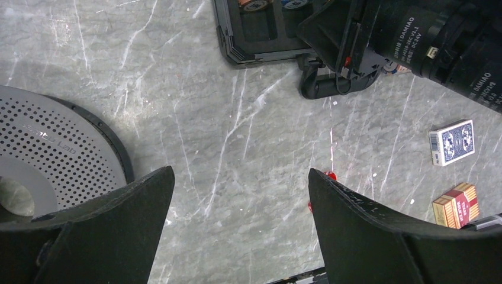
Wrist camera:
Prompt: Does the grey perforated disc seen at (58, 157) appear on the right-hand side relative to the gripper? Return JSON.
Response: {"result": false}

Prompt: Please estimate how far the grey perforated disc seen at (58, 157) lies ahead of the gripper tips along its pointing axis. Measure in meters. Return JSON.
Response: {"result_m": 0.044}

